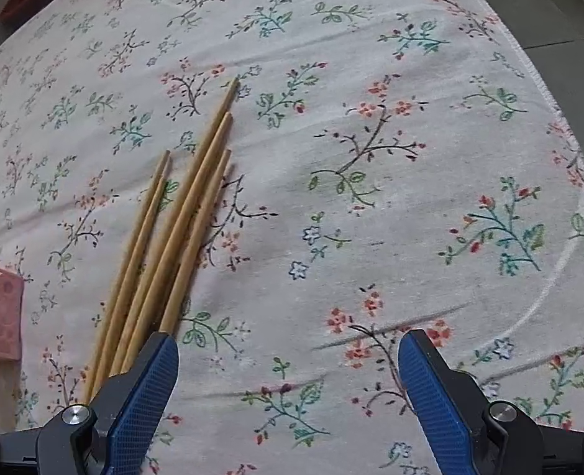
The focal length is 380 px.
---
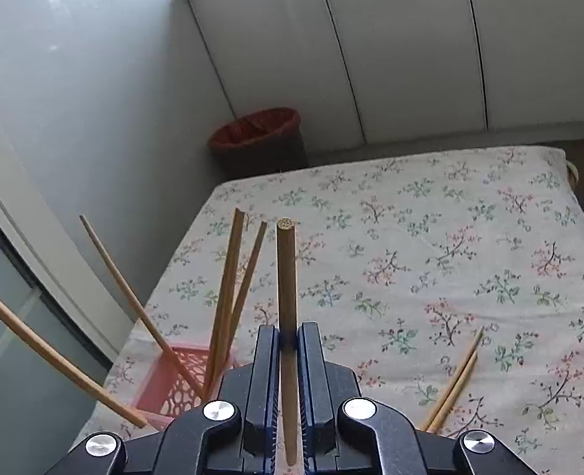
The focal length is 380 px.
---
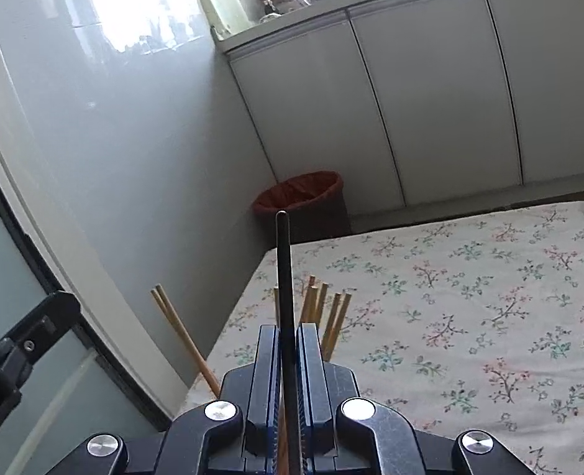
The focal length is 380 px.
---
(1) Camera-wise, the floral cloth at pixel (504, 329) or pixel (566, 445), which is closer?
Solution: Pixel (566, 445).
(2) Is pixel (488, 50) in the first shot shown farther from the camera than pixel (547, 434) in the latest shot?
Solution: No.
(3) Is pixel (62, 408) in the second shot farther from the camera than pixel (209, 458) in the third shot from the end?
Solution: Yes.
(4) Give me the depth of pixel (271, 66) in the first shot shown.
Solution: 9.0 in.
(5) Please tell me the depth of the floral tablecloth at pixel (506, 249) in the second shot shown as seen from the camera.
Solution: 15.7 in.
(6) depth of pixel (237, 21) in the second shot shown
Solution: 39.1 in.
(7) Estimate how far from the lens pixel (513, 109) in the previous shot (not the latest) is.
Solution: 38.8 in.
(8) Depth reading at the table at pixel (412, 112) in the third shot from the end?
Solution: 7.4 in.
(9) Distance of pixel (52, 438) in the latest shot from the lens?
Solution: 12.8 in.
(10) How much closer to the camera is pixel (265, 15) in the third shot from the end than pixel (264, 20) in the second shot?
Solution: 28.8 in.
